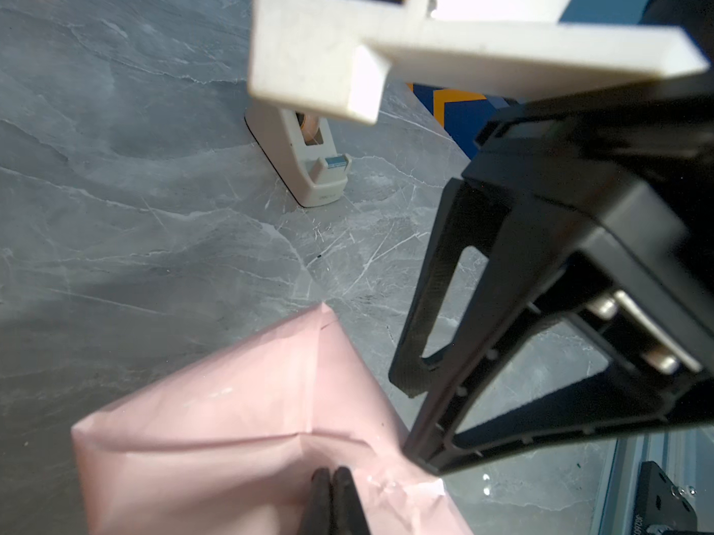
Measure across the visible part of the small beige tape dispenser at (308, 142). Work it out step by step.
Actual size ≈ 6.4 cm
Edges: (272, 165), (329, 129)
Apparent size = √((329 - 272)² + (165 - 129)²) = 67 px
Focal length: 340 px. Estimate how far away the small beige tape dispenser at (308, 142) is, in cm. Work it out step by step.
Depth = focal length × actual size / apparent size = 340 × 6.4 / 67 = 32.5 cm
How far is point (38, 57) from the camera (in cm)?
26.8
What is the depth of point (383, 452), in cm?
10.5
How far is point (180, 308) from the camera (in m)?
0.232
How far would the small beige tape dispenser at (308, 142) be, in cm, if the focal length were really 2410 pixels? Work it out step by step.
Depth = focal length × actual size / apparent size = 2410 × 6.4 / 67 = 230.2 cm
